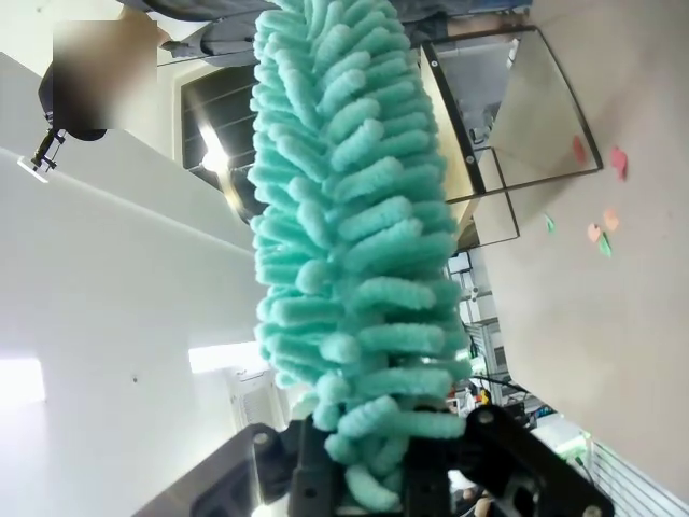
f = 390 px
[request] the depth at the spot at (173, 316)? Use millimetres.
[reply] About 2459 mm from the camera.
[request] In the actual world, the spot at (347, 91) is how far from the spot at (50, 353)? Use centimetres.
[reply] Straight line: 198.2 cm.
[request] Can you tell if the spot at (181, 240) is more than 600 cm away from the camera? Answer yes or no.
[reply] no
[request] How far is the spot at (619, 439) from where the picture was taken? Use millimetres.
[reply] Somewhere near 393 mm.
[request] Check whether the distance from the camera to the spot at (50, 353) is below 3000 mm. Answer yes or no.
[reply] yes
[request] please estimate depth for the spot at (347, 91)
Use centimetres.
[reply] Roughly 10.1 cm from the viewpoint.
